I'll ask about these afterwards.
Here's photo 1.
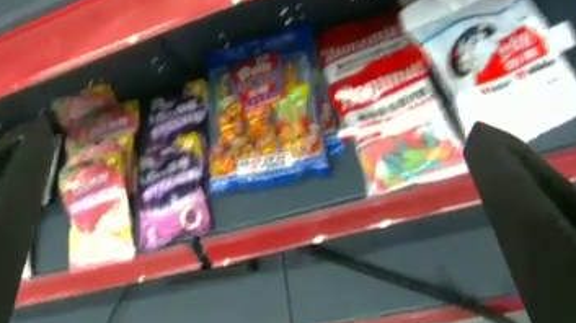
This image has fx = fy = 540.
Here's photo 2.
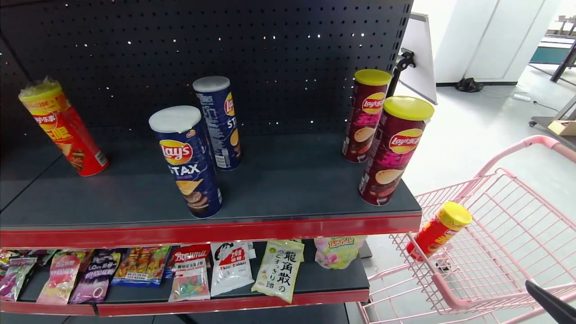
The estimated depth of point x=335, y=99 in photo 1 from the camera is 70 cm.
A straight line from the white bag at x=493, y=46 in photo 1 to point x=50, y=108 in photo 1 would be 68 cm long.
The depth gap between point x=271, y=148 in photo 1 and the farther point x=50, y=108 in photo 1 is 17 cm.
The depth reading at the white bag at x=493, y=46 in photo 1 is 66 cm.
